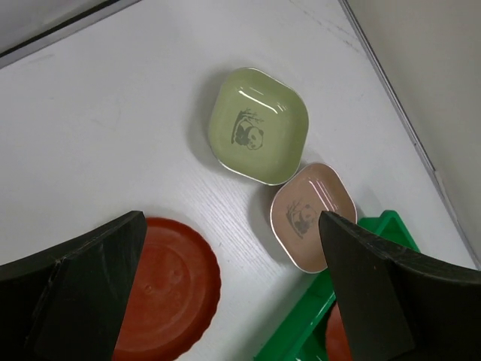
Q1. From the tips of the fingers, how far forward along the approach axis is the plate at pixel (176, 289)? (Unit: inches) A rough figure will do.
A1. about 2 inches

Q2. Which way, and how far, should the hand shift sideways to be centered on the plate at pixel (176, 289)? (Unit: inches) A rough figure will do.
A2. 3 inches left

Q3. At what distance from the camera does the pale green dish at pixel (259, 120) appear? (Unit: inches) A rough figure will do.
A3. about 17 inches

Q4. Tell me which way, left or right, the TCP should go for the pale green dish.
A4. right

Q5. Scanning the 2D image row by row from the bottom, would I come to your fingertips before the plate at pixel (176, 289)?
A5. no

